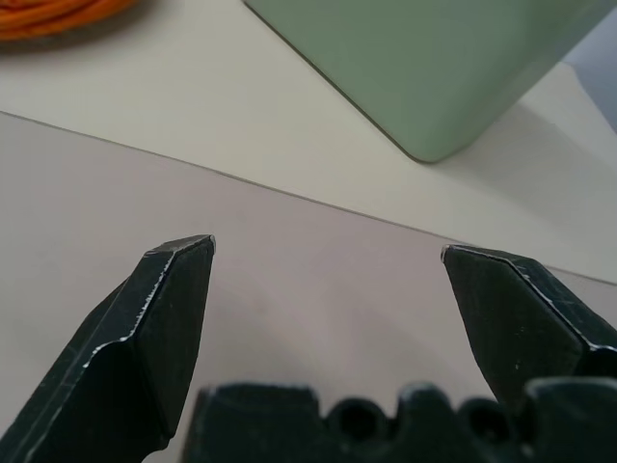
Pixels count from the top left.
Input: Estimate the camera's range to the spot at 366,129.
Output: I'd say 0.290 m.
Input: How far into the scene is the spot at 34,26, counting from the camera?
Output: 0.210 m, roughly.
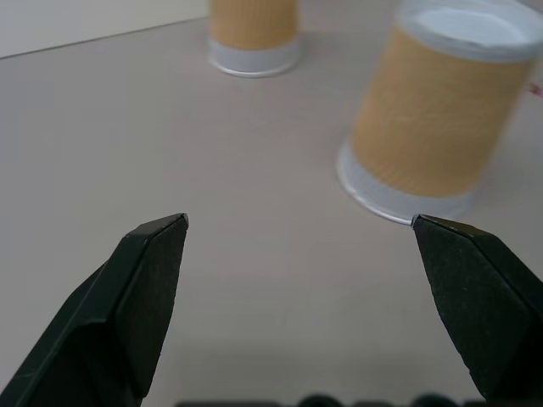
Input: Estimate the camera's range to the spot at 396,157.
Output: I'd say 0.152 m.
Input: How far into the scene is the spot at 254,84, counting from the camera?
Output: 0.243 m, roughly.
